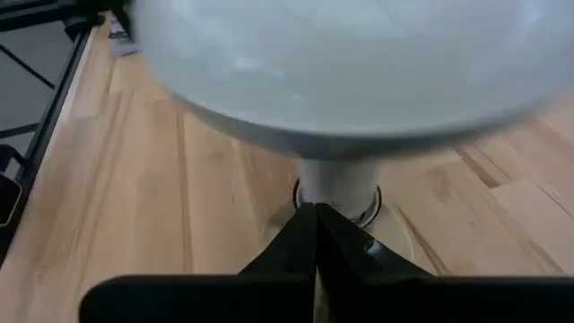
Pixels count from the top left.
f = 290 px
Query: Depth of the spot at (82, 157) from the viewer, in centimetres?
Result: about 27.5 centimetres
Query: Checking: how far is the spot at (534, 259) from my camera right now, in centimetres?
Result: about 17.9 centimetres
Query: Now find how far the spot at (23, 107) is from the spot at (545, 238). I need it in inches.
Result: about 20.4 inches
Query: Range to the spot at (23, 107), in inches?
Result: about 13.4 inches
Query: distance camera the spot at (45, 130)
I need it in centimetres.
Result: about 30.6 centimetres
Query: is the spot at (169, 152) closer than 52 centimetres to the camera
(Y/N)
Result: Y
